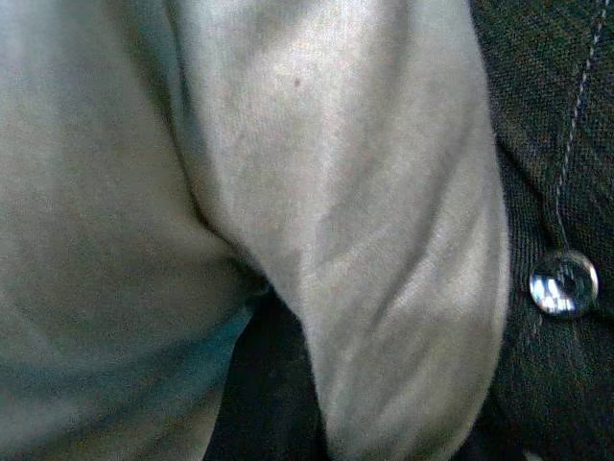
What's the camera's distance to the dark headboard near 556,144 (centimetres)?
6.8 cm
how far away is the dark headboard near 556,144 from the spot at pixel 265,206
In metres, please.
0.052 m
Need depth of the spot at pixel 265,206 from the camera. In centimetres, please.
5.9 cm
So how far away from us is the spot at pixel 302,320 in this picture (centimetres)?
6.0 cm
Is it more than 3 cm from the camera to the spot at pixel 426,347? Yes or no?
yes
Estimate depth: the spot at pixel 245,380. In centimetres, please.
6.0 cm
